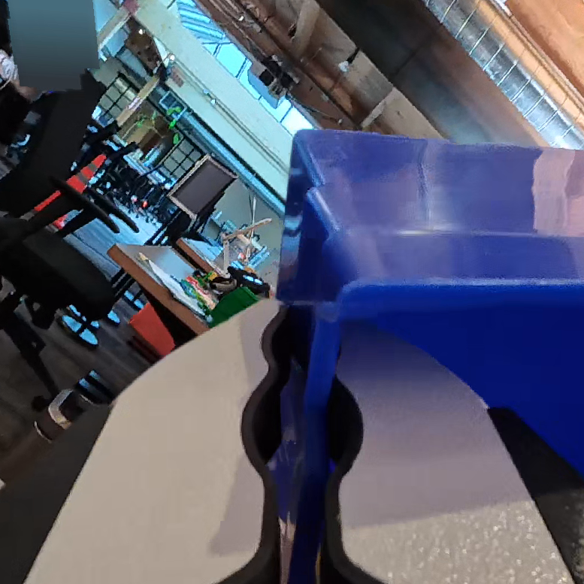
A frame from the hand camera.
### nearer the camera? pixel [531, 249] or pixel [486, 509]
pixel [486, 509]

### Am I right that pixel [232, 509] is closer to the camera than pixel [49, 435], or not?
yes

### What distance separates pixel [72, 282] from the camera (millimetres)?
1969 millimeters

